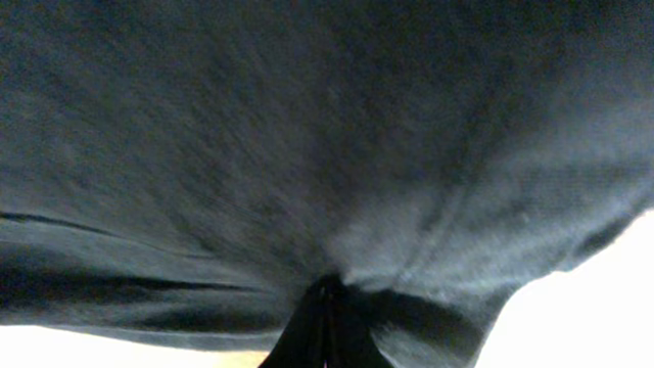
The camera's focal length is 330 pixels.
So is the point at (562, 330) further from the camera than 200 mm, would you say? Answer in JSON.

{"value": false}

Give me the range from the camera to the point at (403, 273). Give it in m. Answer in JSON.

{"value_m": 0.092}

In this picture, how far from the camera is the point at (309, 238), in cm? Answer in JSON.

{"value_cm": 8.8}

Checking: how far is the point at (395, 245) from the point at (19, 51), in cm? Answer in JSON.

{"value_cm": 9.0}

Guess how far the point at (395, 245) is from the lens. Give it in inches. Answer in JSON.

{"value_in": 3.4}

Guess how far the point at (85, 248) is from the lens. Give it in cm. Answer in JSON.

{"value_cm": 9.4}

